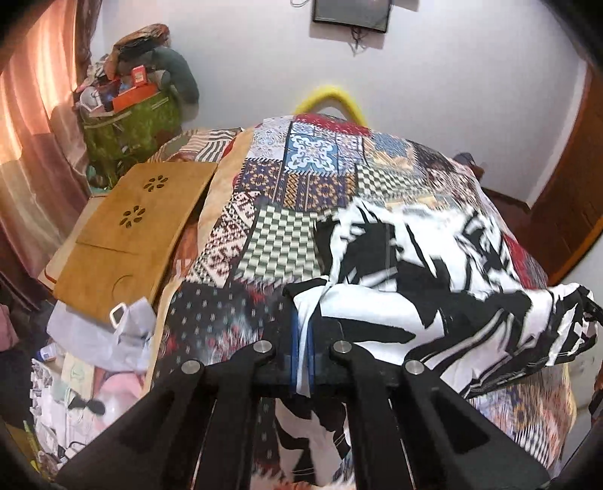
> Measure how far the wooden lap tray located at (124, 234) and the patchwork cover located at (286, 188) are from each other. [millimeters]
403
> Need to know if the black-and-white patterned garment located at (407, 264) is further from the camera than the patchwork cover located at (286, 188).
no
> checking depth order, point (208, 92) or point (207, 205) nearer the camera?
point (207, 205)
> From where this photo was taken, how far away is point (207, 123) (millimeters)?
1346
